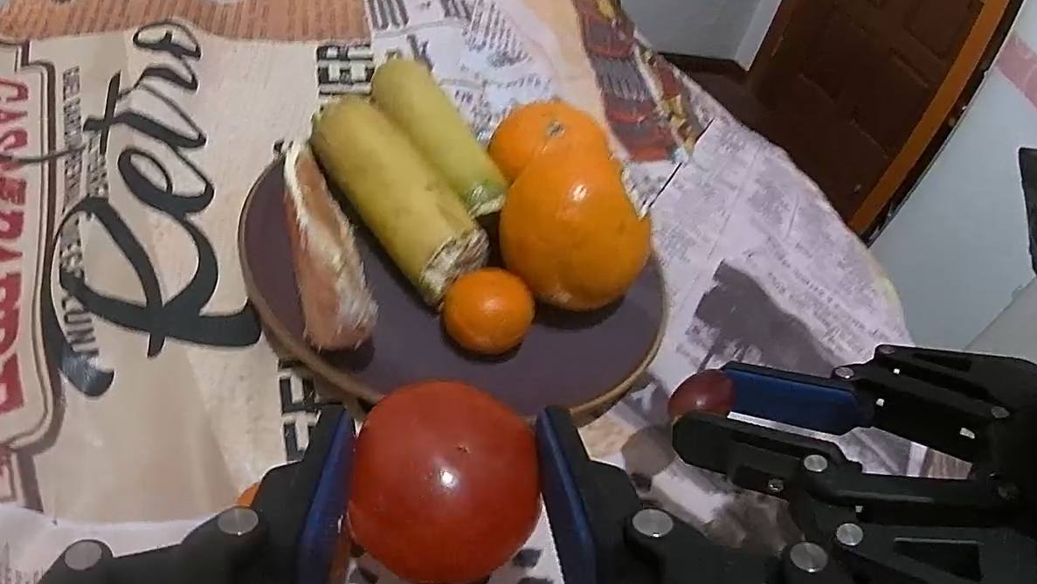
Pulled directly away from the camera, would the small orange at (488, 309) lead the way ahead of the red tomato at (445, 475)?
1) no 2) yes
Answer: 2
If the rule is 'grab the small orange at (488, 309) unless it is closer to the camera than the red tomato at (445, 475)', should the small orange at (488, 309) be grabbed?
1) no 2) yes
Answer: 2
